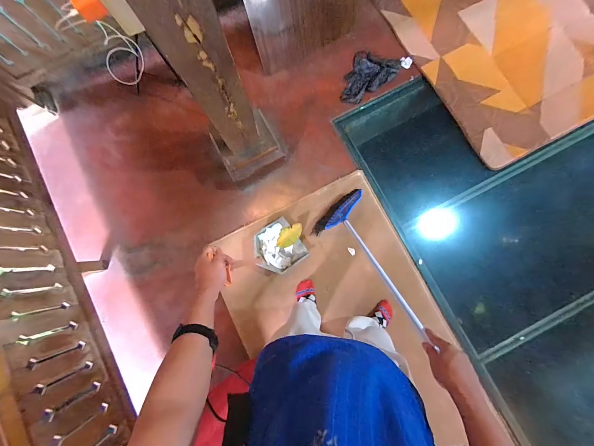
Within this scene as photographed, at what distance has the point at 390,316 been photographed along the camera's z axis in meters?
1.277

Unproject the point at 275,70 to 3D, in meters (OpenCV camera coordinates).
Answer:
(-0.116, -0.846, 1.434)

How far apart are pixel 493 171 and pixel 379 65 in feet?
2.821

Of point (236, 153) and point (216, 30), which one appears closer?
point (216, 30)

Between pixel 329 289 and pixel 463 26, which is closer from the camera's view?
pixel 329 289

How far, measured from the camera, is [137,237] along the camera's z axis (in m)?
1.369

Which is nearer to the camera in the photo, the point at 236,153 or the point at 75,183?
the point at 236,153

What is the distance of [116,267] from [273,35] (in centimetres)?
143.0

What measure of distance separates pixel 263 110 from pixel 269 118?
2.13 inches

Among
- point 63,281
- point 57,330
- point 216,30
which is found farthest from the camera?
point 63,281

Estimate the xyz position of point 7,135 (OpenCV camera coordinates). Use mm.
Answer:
(-1316, -398, 1177)

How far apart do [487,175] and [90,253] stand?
2206mm

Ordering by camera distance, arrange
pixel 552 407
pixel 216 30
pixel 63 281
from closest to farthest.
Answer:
pixel 216 30 < pixel 63 281 < pixel 552 407

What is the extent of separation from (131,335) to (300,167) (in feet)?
4.037

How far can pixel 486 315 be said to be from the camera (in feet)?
4.427

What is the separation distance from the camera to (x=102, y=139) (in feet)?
4.688

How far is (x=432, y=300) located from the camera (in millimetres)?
1314

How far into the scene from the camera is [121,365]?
1.273 meters

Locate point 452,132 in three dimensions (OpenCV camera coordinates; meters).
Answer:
(0.879, -0.514, 1.466)

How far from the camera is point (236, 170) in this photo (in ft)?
4.163

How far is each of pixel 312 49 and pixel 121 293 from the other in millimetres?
1661

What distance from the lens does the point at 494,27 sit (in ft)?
5.046

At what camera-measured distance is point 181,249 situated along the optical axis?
1.400 m
